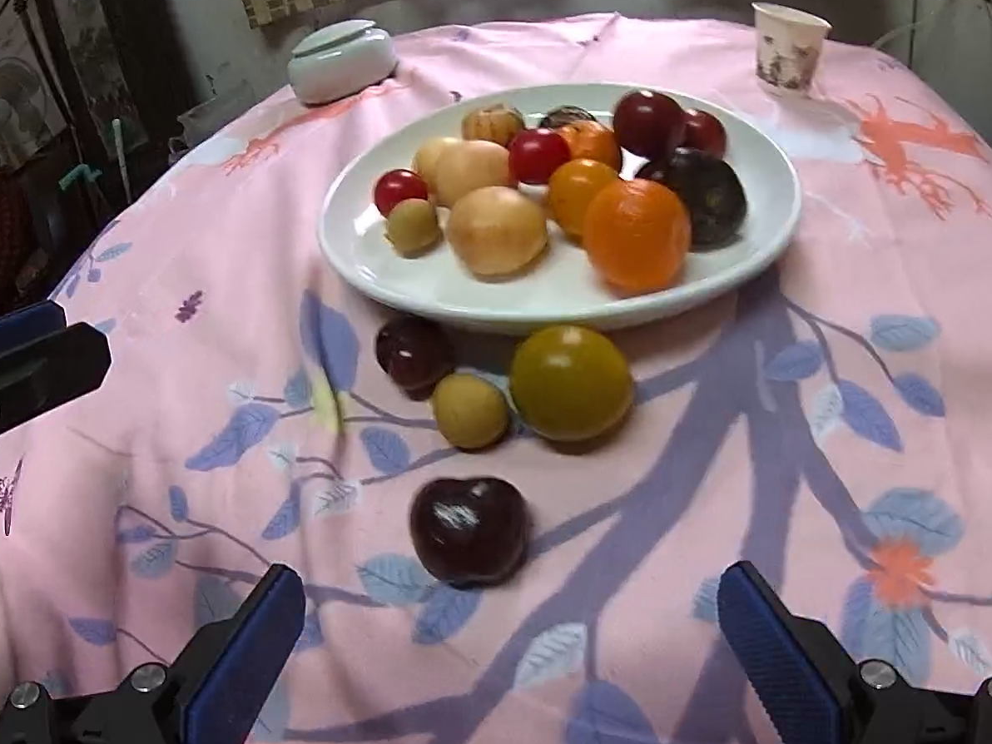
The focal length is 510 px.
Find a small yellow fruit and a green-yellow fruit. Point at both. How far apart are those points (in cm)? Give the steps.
Small yellow fruit: pixel (469, 410), depth ~ 17.2 cm
Green-yellow fruit: pixel (572, 383), depth ~ 15.9 cm
Difference across the image ~ 3.4 cm
Depth difference = 17.2 - 15.9 = 1.3 cm
Straight-line distance = sqrt(difference across the image**2 + depth difference**2) = sqrt(3.4**2 + 1.3**2) = 3.6 cm
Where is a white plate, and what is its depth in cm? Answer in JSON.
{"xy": [767, 169], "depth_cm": 22.8}
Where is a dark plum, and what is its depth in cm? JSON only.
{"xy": [411, 354], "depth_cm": 19.1}
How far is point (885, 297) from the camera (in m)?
0.188
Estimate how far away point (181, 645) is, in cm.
14.9
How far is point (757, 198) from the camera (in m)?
0.229
